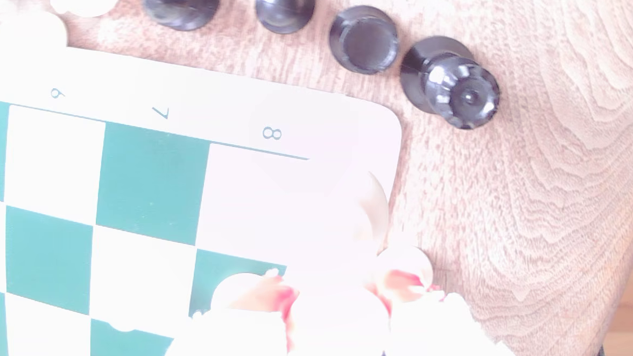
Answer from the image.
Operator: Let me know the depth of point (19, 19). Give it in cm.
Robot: 20.4 cm.
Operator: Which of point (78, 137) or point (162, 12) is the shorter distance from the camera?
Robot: Point (162, 12).
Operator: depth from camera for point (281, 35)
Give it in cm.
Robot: 20.5 cm.
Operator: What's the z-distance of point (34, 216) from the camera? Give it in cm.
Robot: 22.1 cm.
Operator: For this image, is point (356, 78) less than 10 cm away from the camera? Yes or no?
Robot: No.
